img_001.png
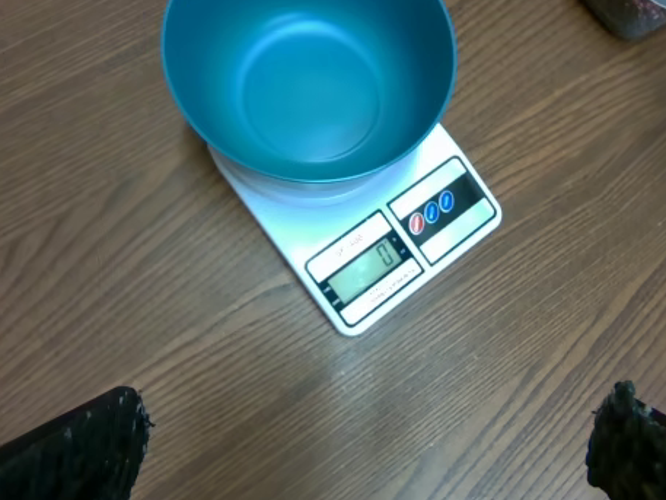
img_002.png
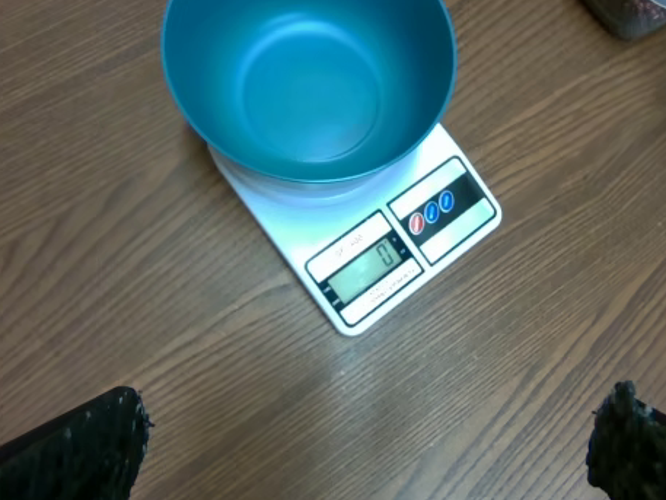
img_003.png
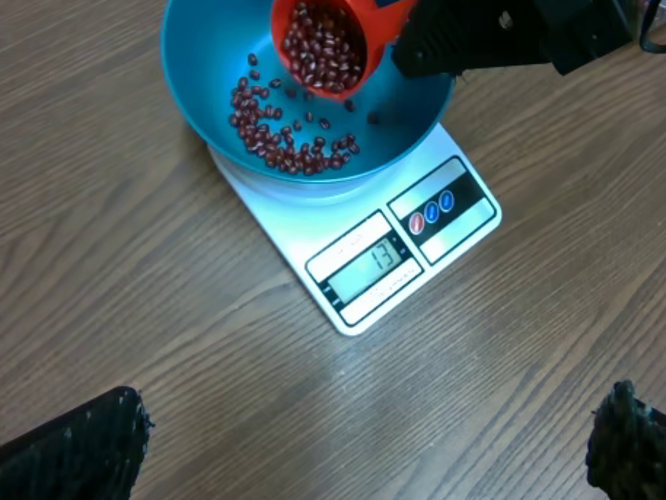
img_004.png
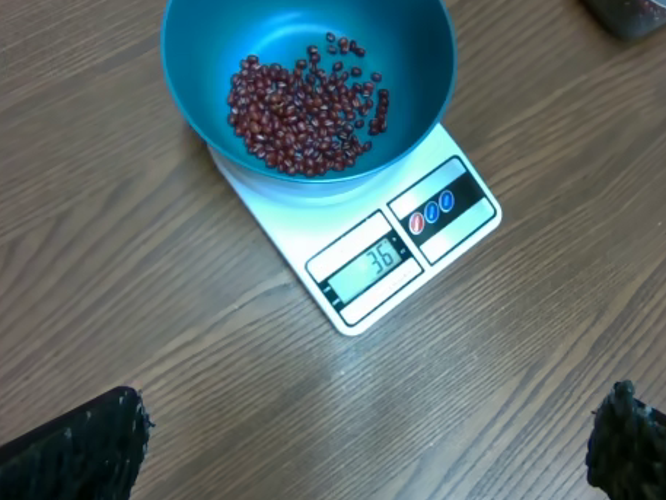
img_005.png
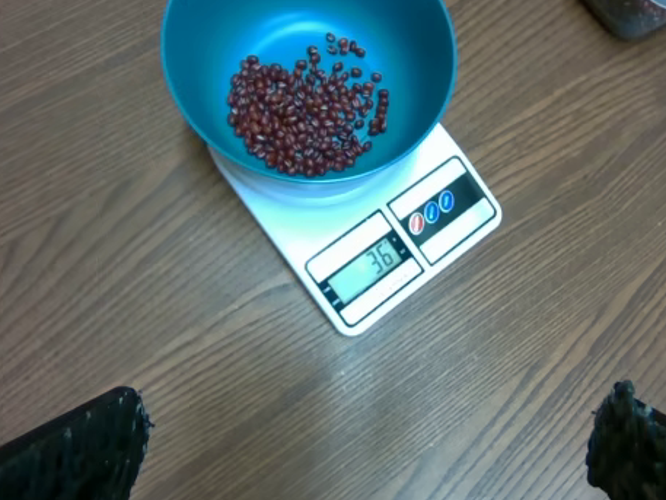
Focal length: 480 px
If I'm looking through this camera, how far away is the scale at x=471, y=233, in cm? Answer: 34 centimeters
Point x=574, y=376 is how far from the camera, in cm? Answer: 34 centimeters
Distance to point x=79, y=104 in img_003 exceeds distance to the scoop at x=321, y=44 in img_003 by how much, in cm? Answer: 11 centimeters
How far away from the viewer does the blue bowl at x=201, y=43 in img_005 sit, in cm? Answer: 30 centimeters
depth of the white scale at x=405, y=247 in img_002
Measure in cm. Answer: 33 centimeters
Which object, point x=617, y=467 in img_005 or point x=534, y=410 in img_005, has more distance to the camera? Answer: point x=534, y=410 in img_005
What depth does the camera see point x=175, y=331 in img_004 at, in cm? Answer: 33 centimeters
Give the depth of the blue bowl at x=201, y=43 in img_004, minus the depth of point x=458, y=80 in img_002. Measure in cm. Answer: -8 centimeters
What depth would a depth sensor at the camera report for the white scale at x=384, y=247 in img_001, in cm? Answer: 33 centimeters
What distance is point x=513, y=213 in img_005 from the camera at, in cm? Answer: 36 centimeters
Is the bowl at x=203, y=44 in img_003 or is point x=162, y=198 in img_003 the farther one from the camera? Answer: point x=162, y=198 in img_003
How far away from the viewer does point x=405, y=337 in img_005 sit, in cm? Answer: 34 centimeters
